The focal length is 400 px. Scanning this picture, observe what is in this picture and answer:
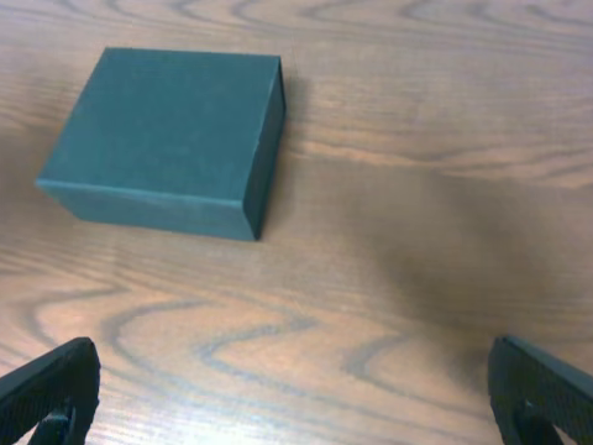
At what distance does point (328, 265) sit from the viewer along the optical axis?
0.402 meters

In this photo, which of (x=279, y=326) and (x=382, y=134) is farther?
(x=382, y=134)

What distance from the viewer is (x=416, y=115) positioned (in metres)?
0.474

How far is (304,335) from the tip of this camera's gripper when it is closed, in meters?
0.288

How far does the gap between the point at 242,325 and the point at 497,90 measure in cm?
40.1

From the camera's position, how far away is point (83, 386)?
91mm

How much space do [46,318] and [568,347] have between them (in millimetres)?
494

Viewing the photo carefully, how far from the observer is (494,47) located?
1.681ft

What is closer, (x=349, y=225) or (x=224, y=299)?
(x=224, y=299)

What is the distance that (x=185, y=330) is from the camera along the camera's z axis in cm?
38.3

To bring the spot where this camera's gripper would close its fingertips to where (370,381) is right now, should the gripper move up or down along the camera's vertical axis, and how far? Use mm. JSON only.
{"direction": "down", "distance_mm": 105}

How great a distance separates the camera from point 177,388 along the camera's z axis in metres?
0.360

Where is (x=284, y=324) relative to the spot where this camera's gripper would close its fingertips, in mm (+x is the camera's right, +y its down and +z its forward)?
(-9, 62, 285)

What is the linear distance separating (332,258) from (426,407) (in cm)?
15.5

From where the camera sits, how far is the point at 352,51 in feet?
1.723

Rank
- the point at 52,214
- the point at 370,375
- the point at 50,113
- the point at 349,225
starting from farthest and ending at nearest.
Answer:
the point at 50,113, the point at 52,214, the point at 349,225, the point at 370,375

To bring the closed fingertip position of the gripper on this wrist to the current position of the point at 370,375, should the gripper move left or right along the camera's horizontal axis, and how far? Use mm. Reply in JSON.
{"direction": "right", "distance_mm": 67}

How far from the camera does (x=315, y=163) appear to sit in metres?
0.454

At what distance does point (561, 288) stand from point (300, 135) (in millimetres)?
308

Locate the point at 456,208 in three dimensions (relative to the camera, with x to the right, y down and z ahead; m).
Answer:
(0.166, -0.015, 0.420)

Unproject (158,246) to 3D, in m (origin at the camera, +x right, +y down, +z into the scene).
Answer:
(-0.146, 0.025, 0.422)

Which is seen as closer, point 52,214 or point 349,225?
point 349,225

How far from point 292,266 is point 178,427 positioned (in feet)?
0.579

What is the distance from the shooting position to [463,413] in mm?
339

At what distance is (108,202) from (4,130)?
0.256m

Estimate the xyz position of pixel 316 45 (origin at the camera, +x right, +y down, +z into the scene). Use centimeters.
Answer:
(2.7, -23.7, 53.4)

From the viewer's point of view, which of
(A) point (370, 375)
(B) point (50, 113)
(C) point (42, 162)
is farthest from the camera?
(B) point (50, 113)
